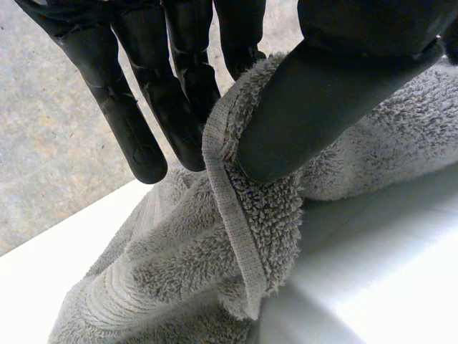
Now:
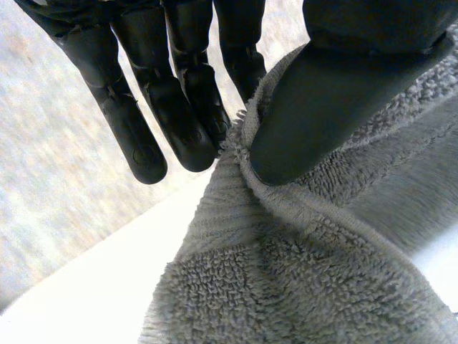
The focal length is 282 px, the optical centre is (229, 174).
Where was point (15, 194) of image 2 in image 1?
out of view
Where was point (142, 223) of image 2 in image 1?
[113, 198]
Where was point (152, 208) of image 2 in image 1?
[124, 185]
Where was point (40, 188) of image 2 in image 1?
[10, 159]
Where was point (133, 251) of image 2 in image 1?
[104, 222]
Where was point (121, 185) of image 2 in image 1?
[93, 161]
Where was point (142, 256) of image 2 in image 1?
[112, 226]
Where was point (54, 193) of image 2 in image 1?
[25, 164]
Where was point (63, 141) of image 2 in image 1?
[35, 114]
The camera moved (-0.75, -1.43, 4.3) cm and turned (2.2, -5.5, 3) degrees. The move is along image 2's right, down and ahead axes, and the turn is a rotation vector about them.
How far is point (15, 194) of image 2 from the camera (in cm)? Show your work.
Match in image 1: out of view, so can't triangulate
Depth ~ 54.1 cm
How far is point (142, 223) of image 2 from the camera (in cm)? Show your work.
Match in image 1: (113, 198)
Lens distortion: small
Without the rotation = (113, 198) rotated by (-2.2, 5.5, -3) degrees = (145, 213)
Disparity in y = 213 - 223 = -10 px
Pixels from centre = 213 - 174 = 39 px
Depth = (focal length * move down - pixels from centre * move ahead) / disparity = (282 * (-1.43) - 39 * 4.3) / (-10) = (-403.26 - 167.7) / (-10) = -570.96 / (-10) = 57.1 cm
